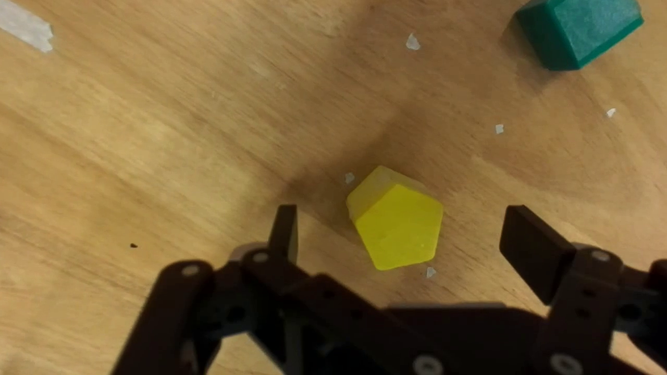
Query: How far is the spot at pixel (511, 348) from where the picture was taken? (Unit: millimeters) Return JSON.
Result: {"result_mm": 84}
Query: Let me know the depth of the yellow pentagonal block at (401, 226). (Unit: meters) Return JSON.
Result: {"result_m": 0.164}
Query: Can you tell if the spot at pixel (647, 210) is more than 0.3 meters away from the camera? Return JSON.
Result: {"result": false}
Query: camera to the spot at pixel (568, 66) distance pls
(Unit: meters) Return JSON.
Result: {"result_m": 0.172}
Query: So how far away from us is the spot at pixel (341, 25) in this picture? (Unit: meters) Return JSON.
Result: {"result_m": 0.181}
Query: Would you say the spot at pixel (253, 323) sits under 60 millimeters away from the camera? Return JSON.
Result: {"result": false}
